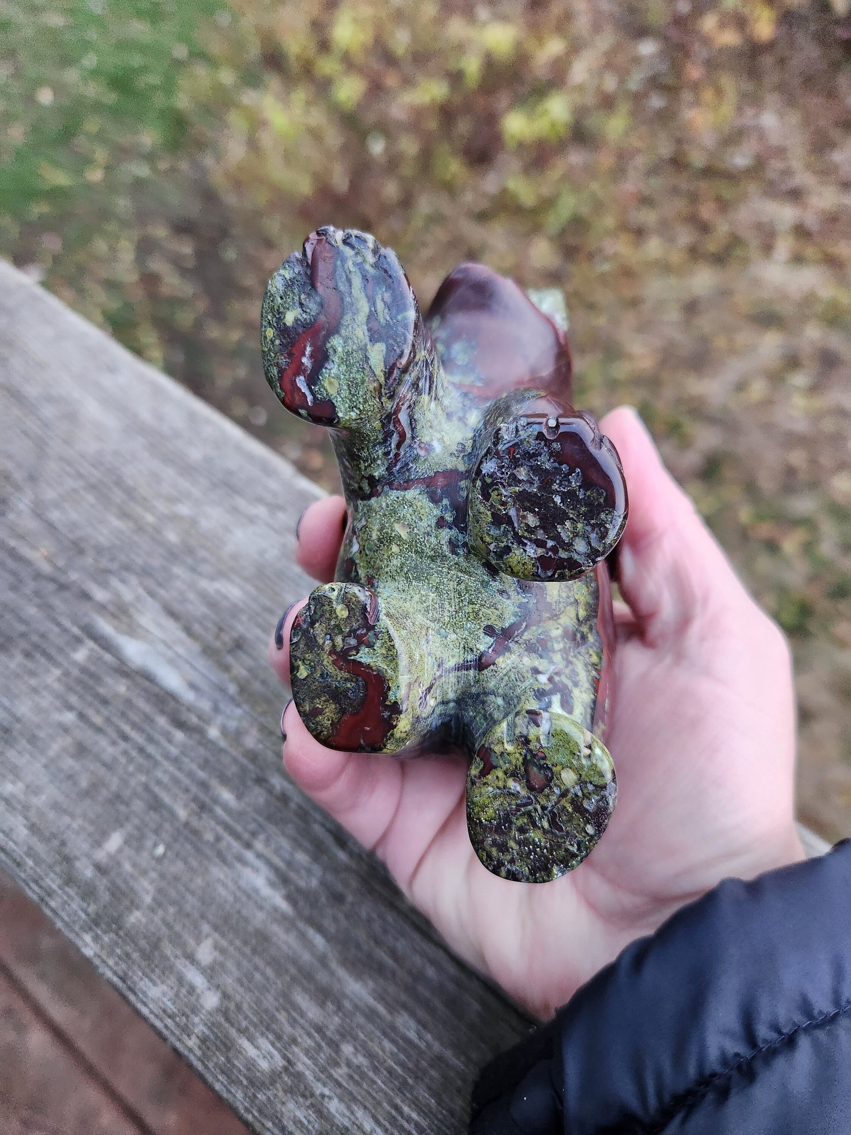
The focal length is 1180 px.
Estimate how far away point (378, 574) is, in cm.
22.4
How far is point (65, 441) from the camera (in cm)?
31.0
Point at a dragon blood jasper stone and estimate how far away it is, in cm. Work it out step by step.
Location: (456, 542)
Endpoints: (370, 237), (538, 882)
Size in pixels = √((538 − 370)² + (882 − 237)²) = 667 px
Real size ≈ 12.0 cm
Depth = focal length × real size / size in pixels = 1180 × 12.0 / 667 = 21.2 cm
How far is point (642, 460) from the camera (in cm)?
28.3
